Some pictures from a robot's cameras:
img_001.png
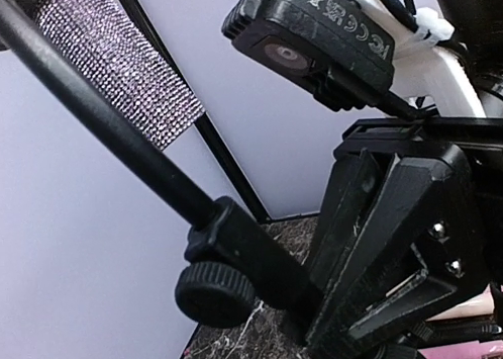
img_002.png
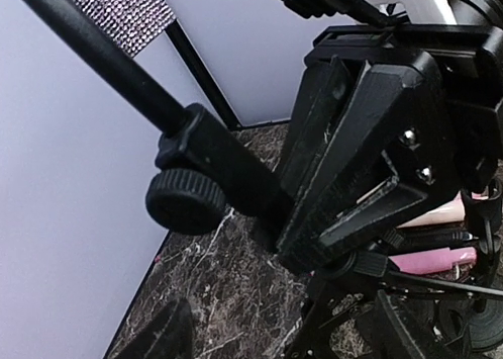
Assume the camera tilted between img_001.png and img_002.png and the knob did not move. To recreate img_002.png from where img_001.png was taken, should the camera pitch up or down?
down
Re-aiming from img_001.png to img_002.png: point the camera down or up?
down
